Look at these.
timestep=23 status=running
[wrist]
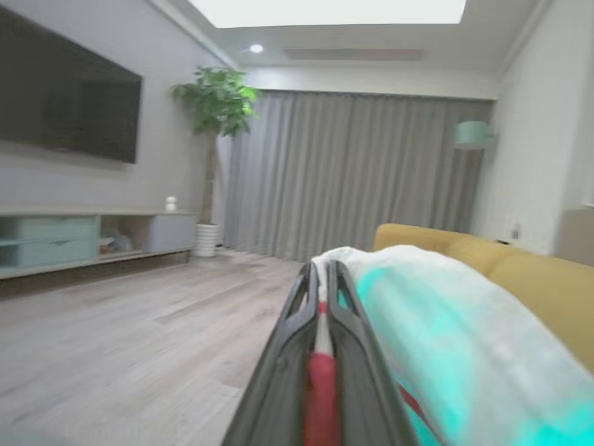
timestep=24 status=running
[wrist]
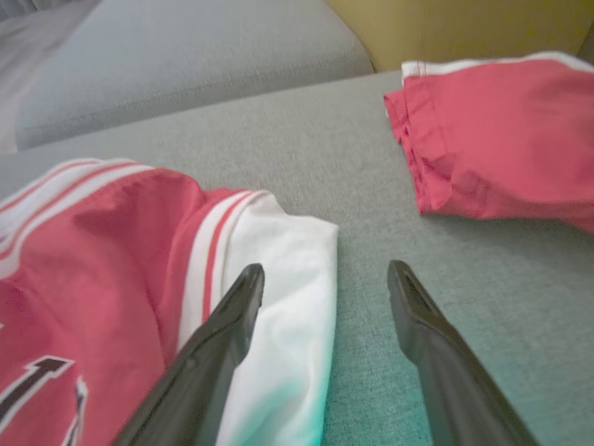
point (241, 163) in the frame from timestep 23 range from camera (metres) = 4.07
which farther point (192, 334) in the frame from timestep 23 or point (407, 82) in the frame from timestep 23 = point (407, 82) in the frame from timestep 23
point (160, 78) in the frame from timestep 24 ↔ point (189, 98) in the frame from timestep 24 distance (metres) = 0.05
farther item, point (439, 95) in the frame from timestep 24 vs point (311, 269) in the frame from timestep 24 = point (439, 95) in the frame from timestep 24
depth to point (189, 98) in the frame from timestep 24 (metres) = 0.45
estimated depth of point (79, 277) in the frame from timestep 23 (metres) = 2.30
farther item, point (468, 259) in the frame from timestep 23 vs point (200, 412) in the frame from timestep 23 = point (468, 259) in the frame from timestep 23
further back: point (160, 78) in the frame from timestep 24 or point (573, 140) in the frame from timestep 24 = point (160, 78) in the frame from timestep 24
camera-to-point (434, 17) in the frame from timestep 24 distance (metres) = 0.39
